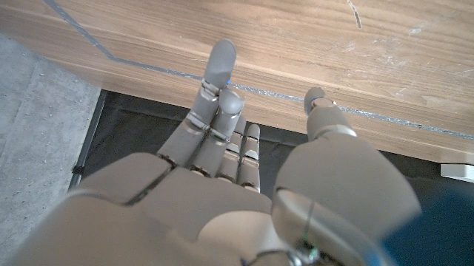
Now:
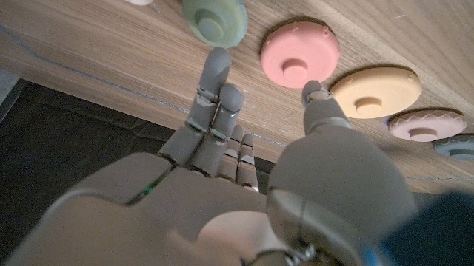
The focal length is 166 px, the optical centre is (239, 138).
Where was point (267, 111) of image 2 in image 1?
[430, 66]
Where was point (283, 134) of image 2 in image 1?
[425, 104]
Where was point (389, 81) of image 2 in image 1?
out of view
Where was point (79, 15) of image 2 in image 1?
out of view
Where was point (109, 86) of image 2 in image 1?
[180, 78]
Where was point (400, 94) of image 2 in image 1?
out of view
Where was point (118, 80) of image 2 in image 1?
[192, 67]
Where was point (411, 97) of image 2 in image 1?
out of view
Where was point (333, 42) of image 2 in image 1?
out of view
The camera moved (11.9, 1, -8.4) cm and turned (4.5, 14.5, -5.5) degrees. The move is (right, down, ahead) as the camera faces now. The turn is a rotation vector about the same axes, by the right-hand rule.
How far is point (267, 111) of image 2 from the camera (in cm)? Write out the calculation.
Same point in image 1: (430, 66)
Lens distortion: small, but non-square pixels can throw off triangulation
Depth by eye ~ 33.7 cm
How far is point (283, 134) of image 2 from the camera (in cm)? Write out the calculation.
Same point in image 1: (425, 104)
Lens distortion: small
With the camera's turn undone = (425, 104) rotated by (-4.5, -14.5, 5.5) degrees = (350, 135)
Shift in x = 350 - 283 = 67 px
Pixels from centre = 350 - 239 = 111 px
Depth = (focal length * move right - pixels from centre * move ahead) / shift = (166 * 11.9 - 111 * (-8.4)) / 67 = (1975.4 - (-932.4)) / 67 = 2907.8 / 67 = 43.4 cm
